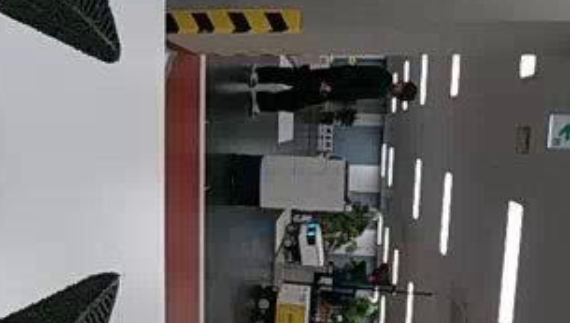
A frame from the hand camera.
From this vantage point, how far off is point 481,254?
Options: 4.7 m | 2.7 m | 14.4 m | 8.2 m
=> 4.7 m
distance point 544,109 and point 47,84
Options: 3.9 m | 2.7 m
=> 3.9 m
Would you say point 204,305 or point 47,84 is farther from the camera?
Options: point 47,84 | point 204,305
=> point 204,305
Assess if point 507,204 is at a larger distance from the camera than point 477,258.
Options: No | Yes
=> No
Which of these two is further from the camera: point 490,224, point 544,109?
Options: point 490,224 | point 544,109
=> point 490,224
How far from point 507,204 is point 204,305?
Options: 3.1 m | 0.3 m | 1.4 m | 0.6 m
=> 3.1 m
